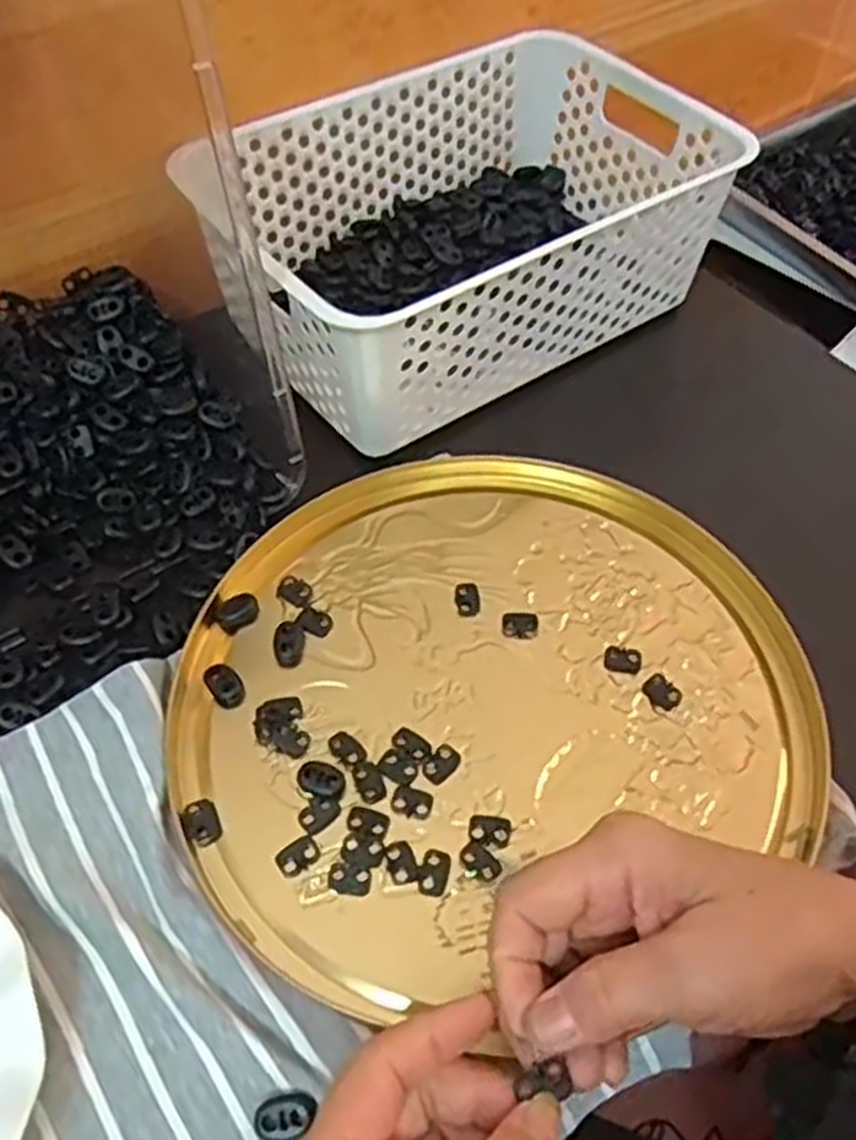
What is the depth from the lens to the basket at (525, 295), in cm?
57.5
